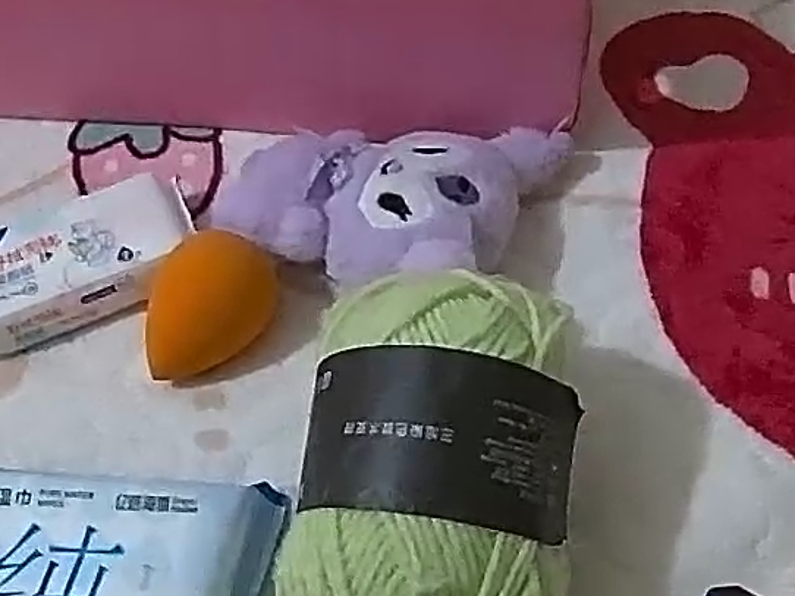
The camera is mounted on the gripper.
In image terms, the vertical direction the green yarn must move to reach the purple plush is up.
To reach the purple plush, the orange sponge would have to move horizontally in the image, toward the right.
Horizontal move in the image needed to bring the orange sponge to the green yarn: right.
